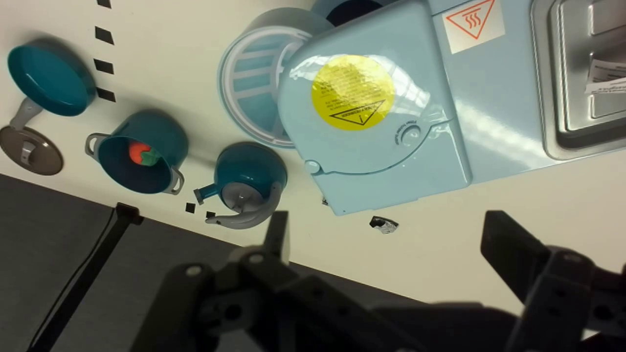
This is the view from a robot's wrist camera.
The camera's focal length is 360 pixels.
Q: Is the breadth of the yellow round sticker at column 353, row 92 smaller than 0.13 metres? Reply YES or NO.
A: YES
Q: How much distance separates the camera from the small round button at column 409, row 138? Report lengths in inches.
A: Somewhere near 11.8 inches.
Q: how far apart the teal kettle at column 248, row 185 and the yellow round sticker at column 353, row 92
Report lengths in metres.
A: roughly 0.318 metres
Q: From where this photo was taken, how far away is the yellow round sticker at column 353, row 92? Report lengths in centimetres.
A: It's 28.1 centimetres away.
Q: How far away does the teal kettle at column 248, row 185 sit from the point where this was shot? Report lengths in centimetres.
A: Somewhere near 55.9 centimetres.
